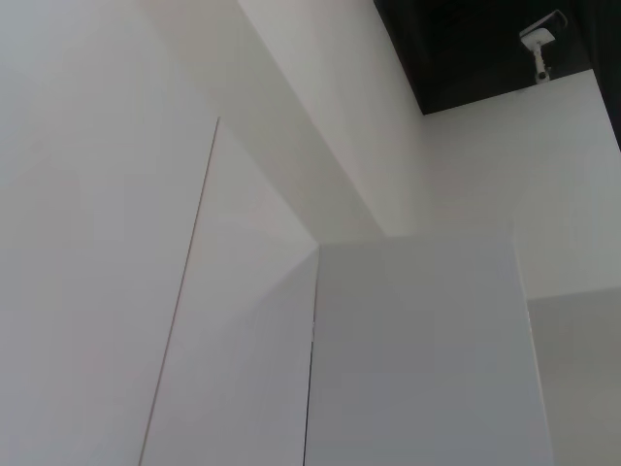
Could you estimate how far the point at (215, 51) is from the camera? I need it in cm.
99.5 centimeters.
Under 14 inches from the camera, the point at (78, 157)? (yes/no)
No.
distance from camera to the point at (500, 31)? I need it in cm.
246.6 centimeters.
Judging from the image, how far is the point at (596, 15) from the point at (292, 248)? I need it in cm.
193.9 centimeters.
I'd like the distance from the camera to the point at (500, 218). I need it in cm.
226.2 centimeters.
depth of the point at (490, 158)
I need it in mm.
2434 millimeters.
